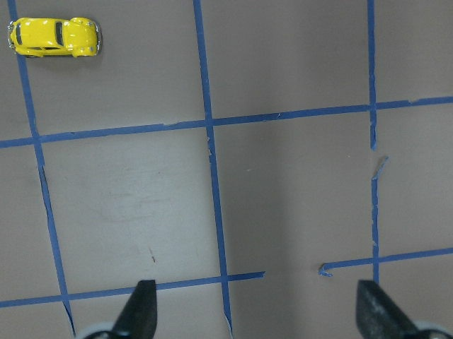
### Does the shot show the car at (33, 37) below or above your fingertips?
above

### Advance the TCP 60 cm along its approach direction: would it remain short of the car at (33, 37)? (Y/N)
N

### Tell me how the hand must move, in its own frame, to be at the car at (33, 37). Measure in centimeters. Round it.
26 cm to the left, 19 cm up and 27 cm forward

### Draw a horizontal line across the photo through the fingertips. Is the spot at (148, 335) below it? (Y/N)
Y

